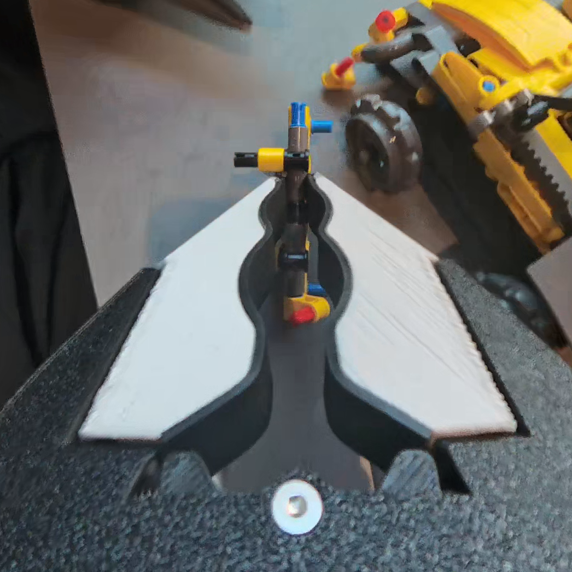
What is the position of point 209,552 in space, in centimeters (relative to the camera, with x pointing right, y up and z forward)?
(-0.8, -2.8, 5.3)

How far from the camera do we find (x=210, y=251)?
0.101 metres

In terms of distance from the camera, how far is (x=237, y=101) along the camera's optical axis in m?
0.186

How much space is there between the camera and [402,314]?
85 millimetres

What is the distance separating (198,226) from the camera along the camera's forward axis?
180 millimetres

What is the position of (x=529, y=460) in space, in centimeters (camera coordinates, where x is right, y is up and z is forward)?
(3.4, -2.3, 6.3)

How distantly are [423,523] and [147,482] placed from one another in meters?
0.036

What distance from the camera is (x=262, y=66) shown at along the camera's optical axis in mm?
188

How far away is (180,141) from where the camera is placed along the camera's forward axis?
0.183 m

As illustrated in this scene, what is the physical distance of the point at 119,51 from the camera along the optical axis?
18.4 cm

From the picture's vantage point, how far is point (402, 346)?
0.259ft

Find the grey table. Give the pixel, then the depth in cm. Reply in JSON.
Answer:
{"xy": [162, 109], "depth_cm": 18.3}

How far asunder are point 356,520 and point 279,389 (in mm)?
124

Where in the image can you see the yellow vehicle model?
[571,126]
